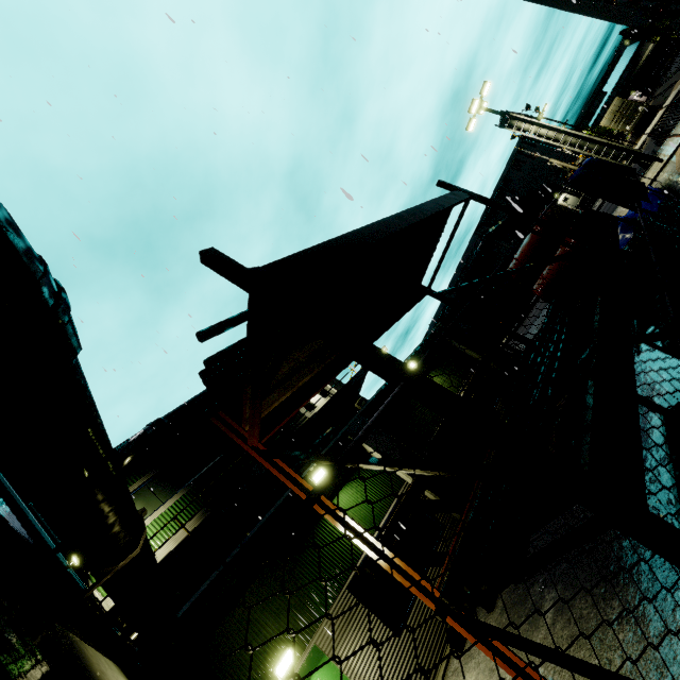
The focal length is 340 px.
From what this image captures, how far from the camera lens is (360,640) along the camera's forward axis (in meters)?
7.52

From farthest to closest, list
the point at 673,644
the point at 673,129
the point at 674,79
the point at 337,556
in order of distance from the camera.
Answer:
1. the point at 674,79
2. the point at 673,129
3. the point at 337,556
4. the point at 673,644

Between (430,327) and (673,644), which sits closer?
(673,644)

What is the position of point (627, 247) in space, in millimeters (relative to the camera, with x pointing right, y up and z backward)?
(5310, 1718, -6281)

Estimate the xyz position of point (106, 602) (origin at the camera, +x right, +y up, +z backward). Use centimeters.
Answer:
(-886, -999, -1292)

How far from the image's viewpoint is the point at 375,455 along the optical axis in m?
11.0

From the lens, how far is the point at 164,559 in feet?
38.4

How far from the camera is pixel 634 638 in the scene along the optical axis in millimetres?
3682

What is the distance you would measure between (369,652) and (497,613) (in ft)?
9.64

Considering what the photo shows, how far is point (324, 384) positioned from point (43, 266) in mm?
2951

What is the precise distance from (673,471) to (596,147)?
22.8 meters

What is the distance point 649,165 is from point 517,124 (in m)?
7.59

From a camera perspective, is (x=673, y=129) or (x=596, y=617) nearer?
(x=596, y=617)

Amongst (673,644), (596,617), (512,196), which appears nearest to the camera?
(673,644)

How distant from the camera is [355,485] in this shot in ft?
33.5

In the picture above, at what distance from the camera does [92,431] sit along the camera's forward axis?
421 cm

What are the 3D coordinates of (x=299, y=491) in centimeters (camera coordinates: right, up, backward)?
(-37, -136, -306)

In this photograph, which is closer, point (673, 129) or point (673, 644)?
point (673, 644)

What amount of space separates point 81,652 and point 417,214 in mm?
6130

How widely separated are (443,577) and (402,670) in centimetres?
685

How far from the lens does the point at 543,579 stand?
5.90m

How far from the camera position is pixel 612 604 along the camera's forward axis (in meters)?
4.22

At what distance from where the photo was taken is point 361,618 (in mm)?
7812
